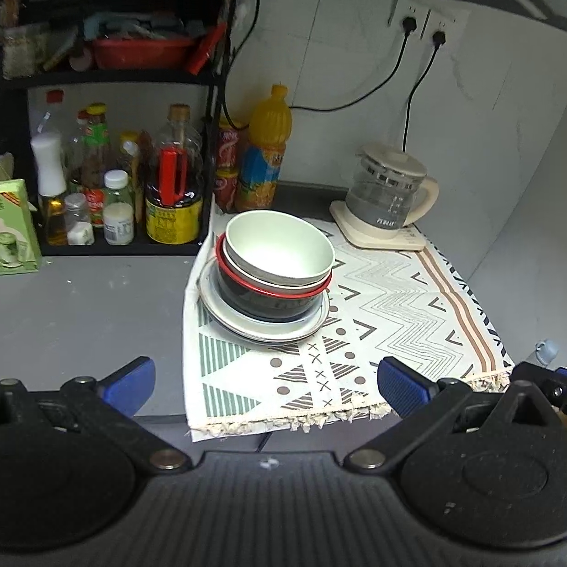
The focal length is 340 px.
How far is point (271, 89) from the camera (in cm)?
60.8
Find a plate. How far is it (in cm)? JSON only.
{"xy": [262, 332], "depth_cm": 44.1}
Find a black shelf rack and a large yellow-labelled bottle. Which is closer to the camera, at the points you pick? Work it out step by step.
Black shelf rack: at (6, 98), depth: about 41.4 cm
Large yellow-labelled bottle: at (270, 126), depth: about 58.6 cm
Depths: 41.4 < 58.6
Closer to the camera: black shelf rack
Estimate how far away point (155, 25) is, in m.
0.380
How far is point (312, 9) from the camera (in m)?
0.496
